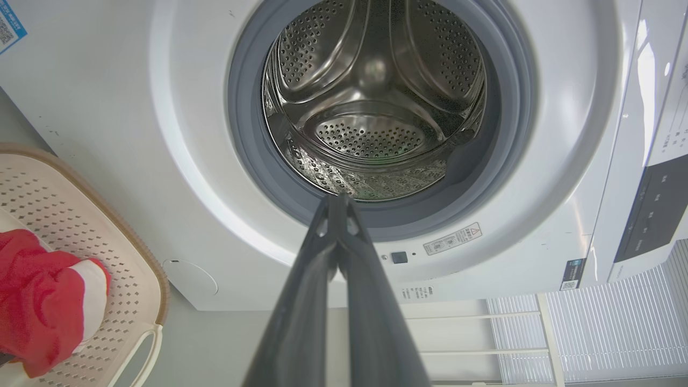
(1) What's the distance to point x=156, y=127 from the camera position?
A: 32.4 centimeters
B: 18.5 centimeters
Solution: A
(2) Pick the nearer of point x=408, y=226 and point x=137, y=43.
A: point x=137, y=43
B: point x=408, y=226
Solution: A
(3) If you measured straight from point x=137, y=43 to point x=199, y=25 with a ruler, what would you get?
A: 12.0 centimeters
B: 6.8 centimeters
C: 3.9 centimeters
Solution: B
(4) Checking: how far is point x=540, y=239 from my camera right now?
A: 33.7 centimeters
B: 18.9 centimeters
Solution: A
